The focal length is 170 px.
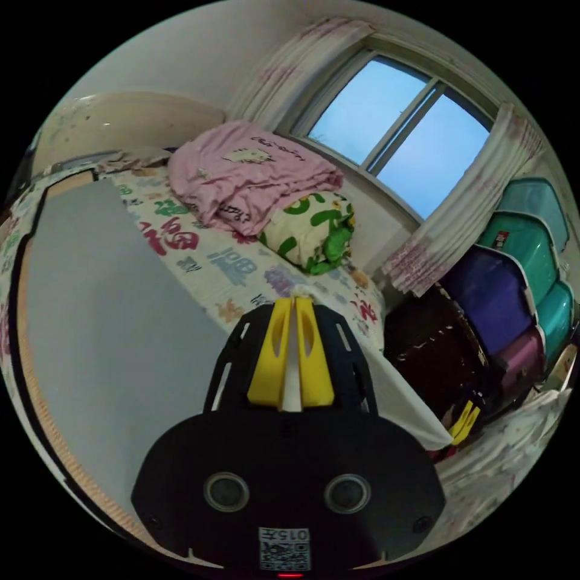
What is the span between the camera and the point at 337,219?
0.990 m

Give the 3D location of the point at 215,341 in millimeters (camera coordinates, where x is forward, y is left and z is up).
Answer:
(453, 223, -132)

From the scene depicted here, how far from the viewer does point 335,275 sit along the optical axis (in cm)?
121.9

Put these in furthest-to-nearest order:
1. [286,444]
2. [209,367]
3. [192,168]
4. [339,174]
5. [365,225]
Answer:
[365,225] → [339,174] → [192,168] → [209,367] → [286,444]

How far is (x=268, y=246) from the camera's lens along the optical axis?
0.966m

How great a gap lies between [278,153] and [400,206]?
116.3cm

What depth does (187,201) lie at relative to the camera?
2.619 ft

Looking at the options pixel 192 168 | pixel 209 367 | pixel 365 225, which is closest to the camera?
pixel 209 367

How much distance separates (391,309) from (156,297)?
1839mm

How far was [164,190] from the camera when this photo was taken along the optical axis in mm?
821

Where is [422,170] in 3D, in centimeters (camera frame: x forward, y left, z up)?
(116.8, -137.8, 131.4)

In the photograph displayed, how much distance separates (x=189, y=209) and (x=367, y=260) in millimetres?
1575

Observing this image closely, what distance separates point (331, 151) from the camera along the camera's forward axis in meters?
1.428

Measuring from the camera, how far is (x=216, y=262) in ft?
2.200

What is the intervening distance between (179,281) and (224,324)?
0.225 metres

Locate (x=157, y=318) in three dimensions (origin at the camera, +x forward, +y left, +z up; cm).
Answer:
(39.0, 38.3, -6.5)

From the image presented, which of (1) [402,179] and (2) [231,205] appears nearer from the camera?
(2) [231,205]

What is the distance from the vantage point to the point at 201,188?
2.498 feet

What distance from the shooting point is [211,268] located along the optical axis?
635 mm

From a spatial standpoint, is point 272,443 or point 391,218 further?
point 391,218

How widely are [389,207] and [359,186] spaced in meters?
0.348

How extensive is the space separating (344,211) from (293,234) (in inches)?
18.55
